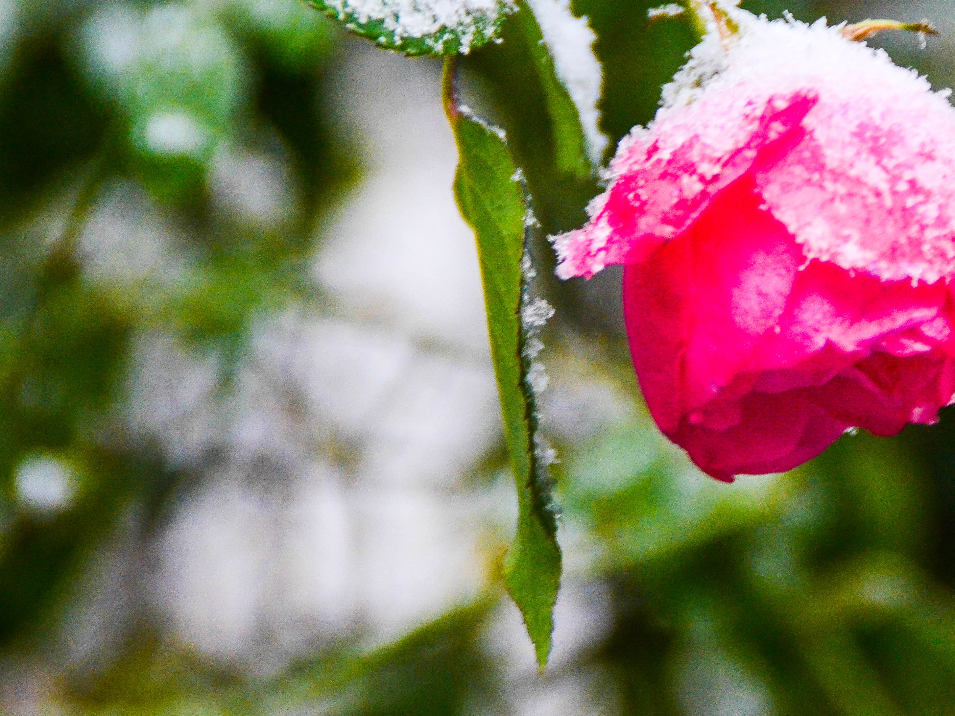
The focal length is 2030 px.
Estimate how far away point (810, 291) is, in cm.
22.7
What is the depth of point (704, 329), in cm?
23.0
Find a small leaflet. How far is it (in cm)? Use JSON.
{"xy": [514, 361], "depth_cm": 22.1}
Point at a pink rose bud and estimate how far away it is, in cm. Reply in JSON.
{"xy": [799, 246], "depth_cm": 22.7}
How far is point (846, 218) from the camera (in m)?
0.227
